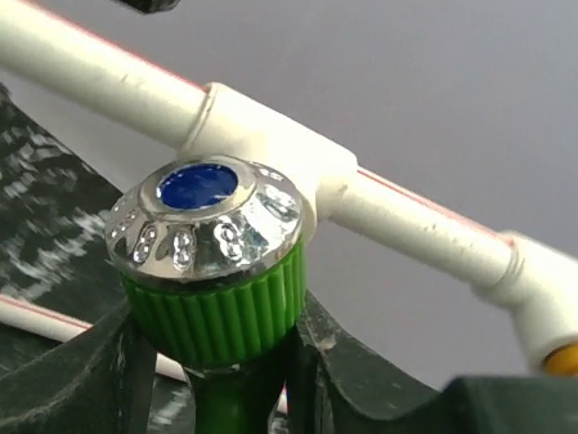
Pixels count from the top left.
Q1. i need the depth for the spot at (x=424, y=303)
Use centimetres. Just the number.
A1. 69.1

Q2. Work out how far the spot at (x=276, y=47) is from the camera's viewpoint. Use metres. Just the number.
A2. 0.634

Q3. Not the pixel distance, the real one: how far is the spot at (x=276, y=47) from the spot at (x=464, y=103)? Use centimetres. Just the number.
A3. 21.3

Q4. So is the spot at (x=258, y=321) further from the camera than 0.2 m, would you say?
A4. No.

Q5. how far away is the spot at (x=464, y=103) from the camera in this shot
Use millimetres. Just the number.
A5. 594

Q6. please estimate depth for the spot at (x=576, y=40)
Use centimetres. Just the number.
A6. 54.2

